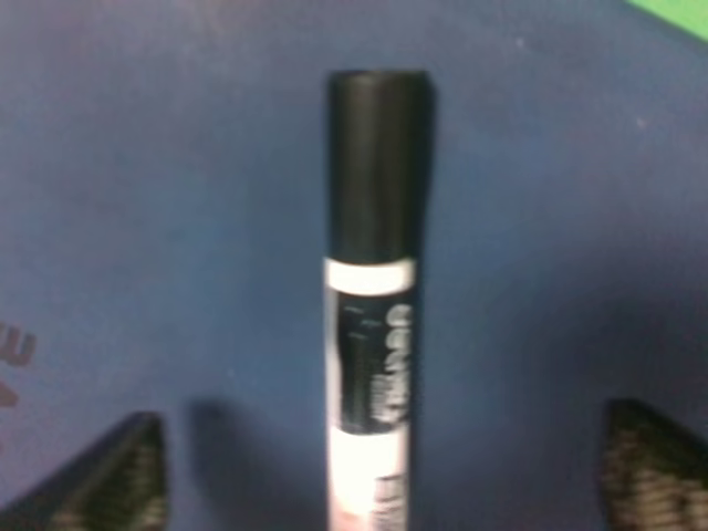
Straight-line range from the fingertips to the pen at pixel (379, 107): 6 cm.
